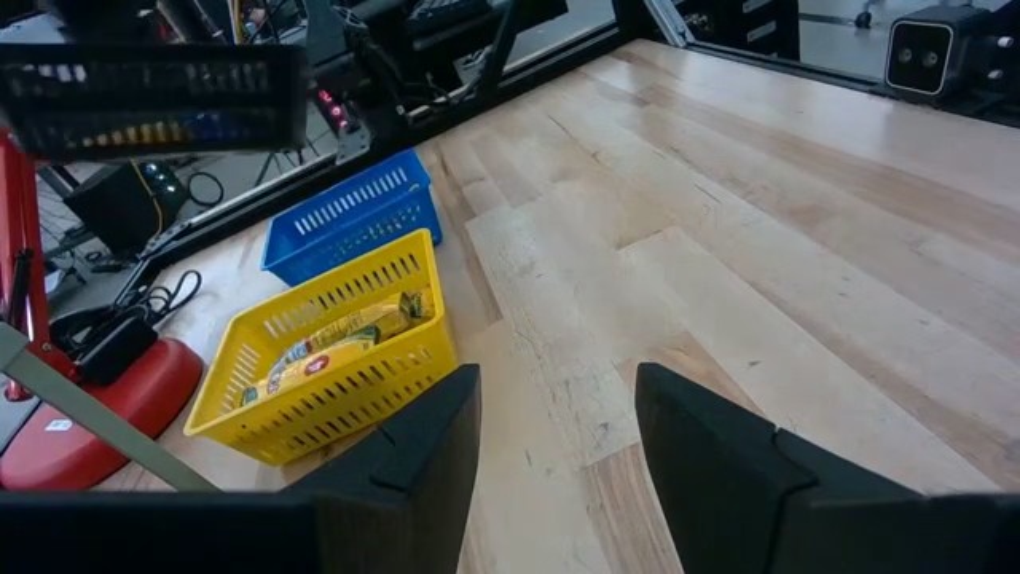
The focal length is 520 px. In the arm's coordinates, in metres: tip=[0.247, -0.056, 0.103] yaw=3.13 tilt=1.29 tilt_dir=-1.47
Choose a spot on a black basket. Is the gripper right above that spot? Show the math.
Black basket: at (104, 102)
Where the gripper would land: below the picture
Offset right in the picture ≈ -0.119 m
Offset up in the picture ≈ 0.087 m
Picture right, in the arm's axes = (cos(yaw), sin(yaw)) = (cos(3.13), sin(3.13)) = (-1.000, 0.012)
Picture up, in the arm's axes = (-sin(yaw), cos(yaw)) = (-0.012, -1.000)
Move = offset right · picture right + offset up · picture up = -0.119 · (-1.000, 0.012) + 0.087 · (-0.012, -1.000) = (0.118, -0.088) m
Goal = tip + move = (0.247, -0.056) + (0.118, -0.088) = (0.365, -0.144) m
Length of the move = √(0.118² + (-0.088)²) = 0.147 m
Lined up (within 0.02 m)? 0.147 ≥ 0.02, so no
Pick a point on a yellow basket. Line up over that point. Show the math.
Yellow basket: at (345, 399)
Where the gripper would land: below the picture
Offset right in the picture ≈ -0.148 m
Offset up in the picture ≈ 0.115 m
Picture right, in the arm's axes = (cos(yaw), sin(yaw)) = (cos(3.13), sin(3.13)) = (-1.000, 0.012)
Picture up, in the arm's axes = (-sin(yaw), cos(yaw)) = (-0.012, -1.000)
Move = offset right · picture right + offset up · picture up = -0.148 · (-1.000, 0.012) + 0.115 · (-0.012, -1.000) = (0.147, -0.117) m
Goal = tip + move = (0.247, -0.056) + (0.147, -0.117) = (0.394, -0.173) m
Length of the move = √(0.147² + (-0.117)²) = 0.188 m
Lined up before moving (within 0.02 m)? 0.188 ≥ 0.02, so no
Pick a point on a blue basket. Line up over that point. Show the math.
Blue basket: at (391, 206)
Where the gripper would land: below the picture
Offset right in the picture ≈ -0.145 m
Offset up in the picture ≈ 0.295 m
Picture right, in the arm's axes = (cos(yaw), sin(yaw)) = (cos(3.13), sin(3.13)) = (-1.000, 0.012)
Picture up, in the arm's axes = (-sin(yaw), cos(yaw)) = (-0.012, -1.000)
Move = offset right · picture right + offset up · picture up = -0.145 · (-1.000, 0.012) + 0.295 · (-0.012, -1.000) = (0.141, -0.297) m
Goal = tip + move = (0.247, -0.056) + (0.141, -0.297) = (0.388, -0.353) m
Length of the move = √(0.141² + (-0.297)²) = 0.329 m
Lined up before moving (within 0.02 m)? 0.329 ≥ 0.02, so no
